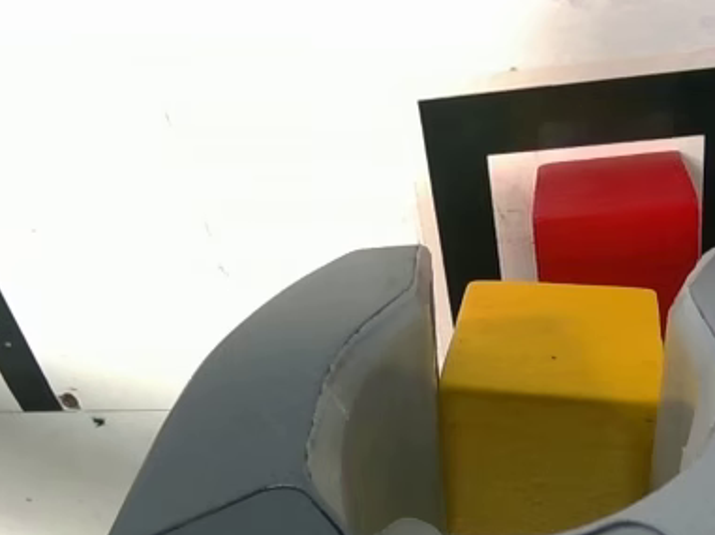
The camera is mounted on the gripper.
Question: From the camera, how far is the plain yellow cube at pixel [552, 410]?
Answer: It's 113 mm away.

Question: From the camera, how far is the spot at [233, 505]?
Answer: It's 74 mm away.

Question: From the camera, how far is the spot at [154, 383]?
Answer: It's 293 mm away.

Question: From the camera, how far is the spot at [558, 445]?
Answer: It's 115 mm away.

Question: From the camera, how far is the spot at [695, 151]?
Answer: It's 202 mm away.

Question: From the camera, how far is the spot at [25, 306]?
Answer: It's 289 mm away.

